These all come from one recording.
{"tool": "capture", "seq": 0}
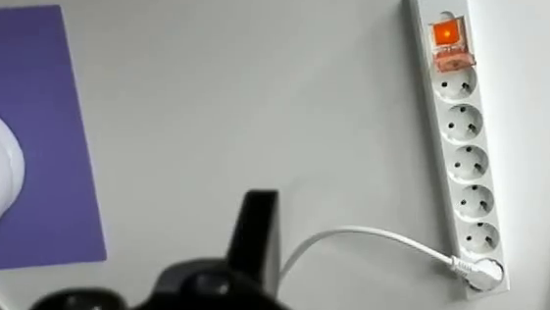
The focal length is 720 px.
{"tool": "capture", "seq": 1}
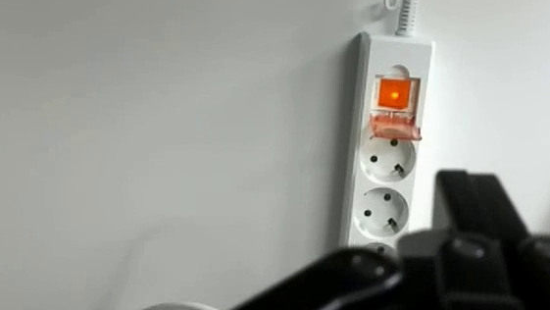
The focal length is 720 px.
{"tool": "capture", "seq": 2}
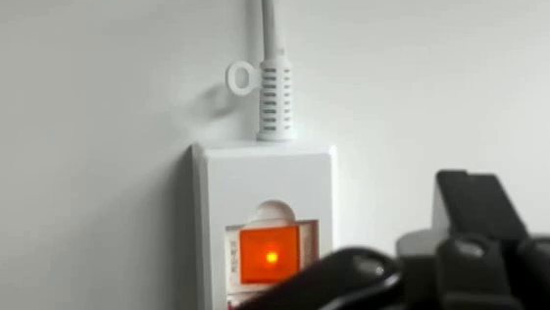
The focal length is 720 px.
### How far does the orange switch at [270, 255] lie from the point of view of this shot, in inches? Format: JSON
{"answer_in": 10.2}

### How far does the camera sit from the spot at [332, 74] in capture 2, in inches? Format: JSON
{"answer_in": 11.3}

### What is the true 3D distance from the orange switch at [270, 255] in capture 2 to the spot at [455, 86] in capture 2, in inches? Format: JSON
{"answer_in": 4.2}

